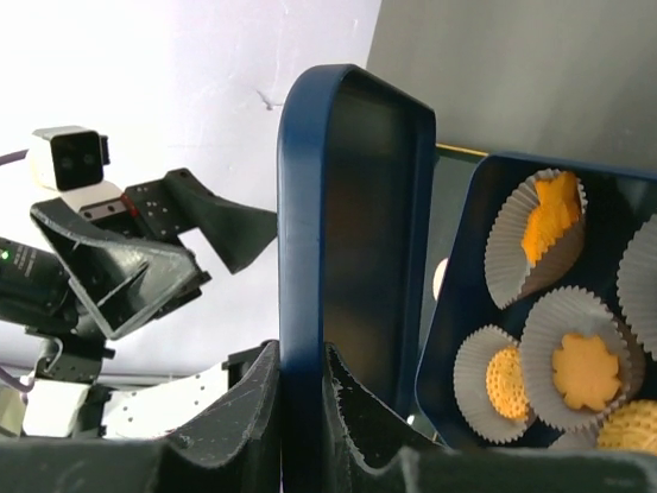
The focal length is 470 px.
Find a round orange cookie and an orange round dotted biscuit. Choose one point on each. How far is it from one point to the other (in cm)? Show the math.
Round orange cookie: at (585, 371), depth ≈ 25.4 cm
Orange round dotted biscuit: at (506, 391), depth ≈ 31.5 cm
Gap in the image plane ≈ 3.0 cm
Depth gap = 31.5 − 25.4 = 6.1 cm
Distance = √(gap in the image plane² + depth gap²) = √(3.0² + 6.1²) = 6.8 cm
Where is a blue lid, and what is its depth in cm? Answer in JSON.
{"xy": [355, 139], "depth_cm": 16.4}
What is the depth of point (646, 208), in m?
0.241
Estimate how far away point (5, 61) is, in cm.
63.4
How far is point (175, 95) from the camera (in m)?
0.700
